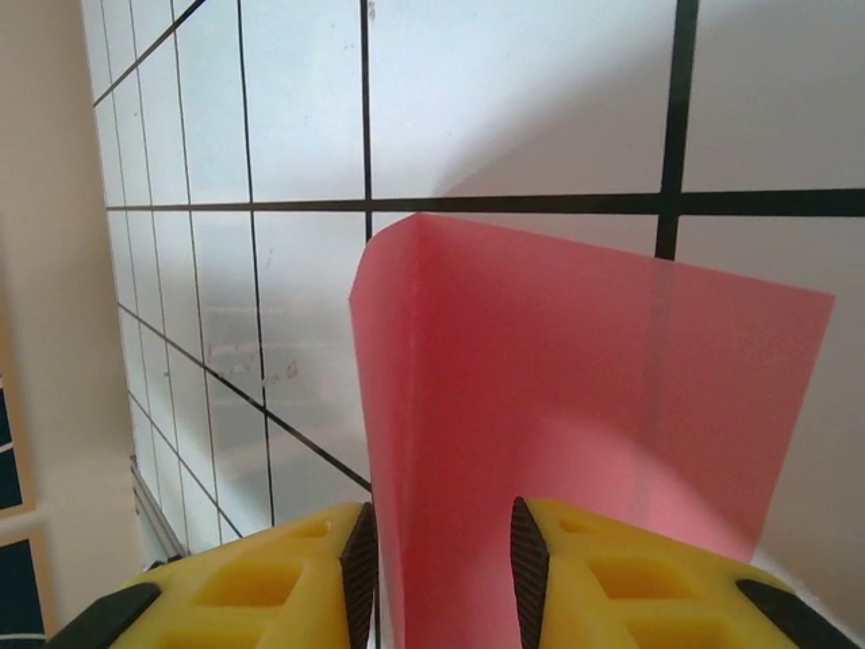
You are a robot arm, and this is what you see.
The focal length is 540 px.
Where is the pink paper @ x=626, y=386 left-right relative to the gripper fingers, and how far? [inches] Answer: 1.5 to the right
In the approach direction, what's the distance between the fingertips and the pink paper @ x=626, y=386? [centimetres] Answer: 2.3
